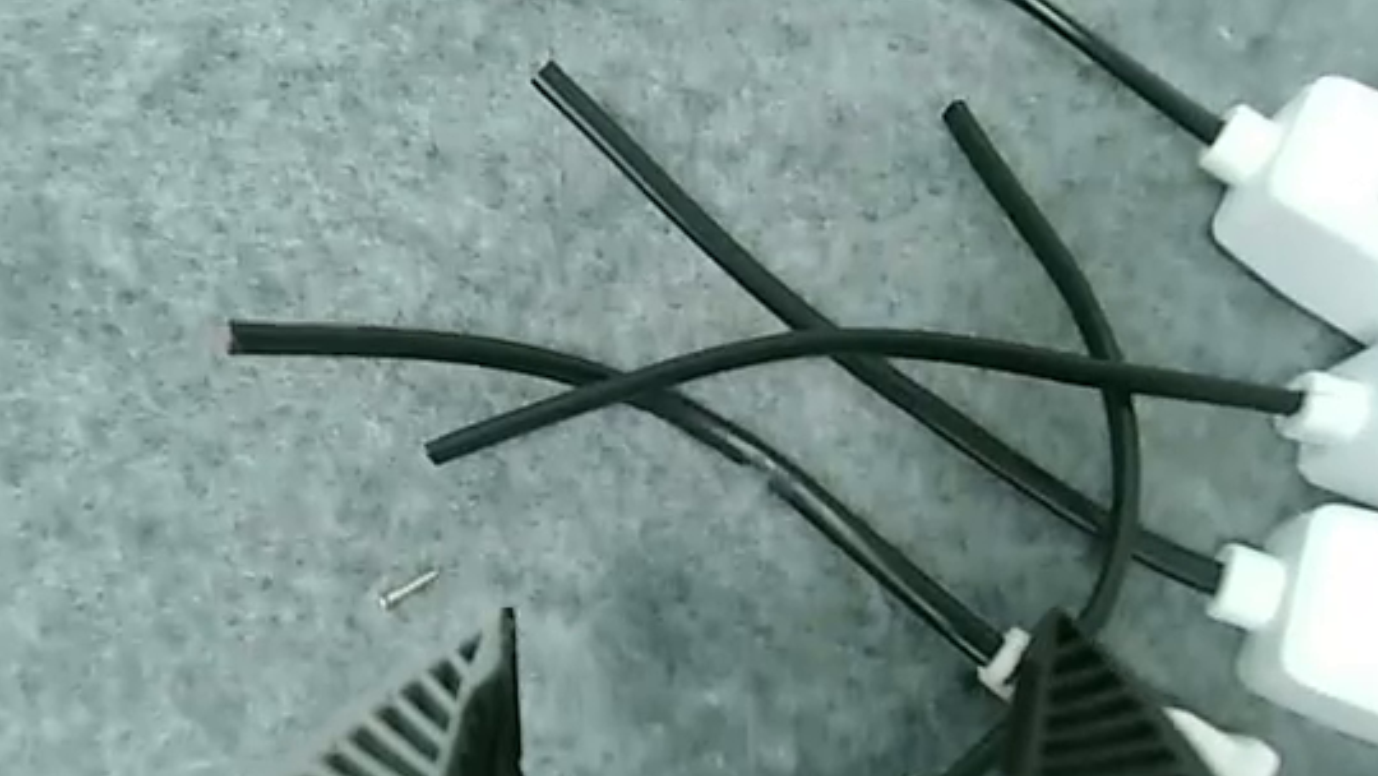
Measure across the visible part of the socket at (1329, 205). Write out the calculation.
Actual size ≈ 3.3 cm
Opposite edges: (1329, 77), (1329, 322)
Size in the image = 322 - 77 = 245 px
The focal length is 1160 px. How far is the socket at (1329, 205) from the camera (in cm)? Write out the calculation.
Distance from the camera = focal length · actual size / size in the image = 1160 · 3.3 / 245 = 15.6 cm
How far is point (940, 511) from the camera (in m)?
0.15
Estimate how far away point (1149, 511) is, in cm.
15.9
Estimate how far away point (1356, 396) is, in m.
0.15
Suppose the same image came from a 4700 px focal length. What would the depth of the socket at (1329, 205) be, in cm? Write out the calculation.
Distance from the camera = focal length · actual size / size in the image = 4700 · 3.3 / 245 = 63.3 cm
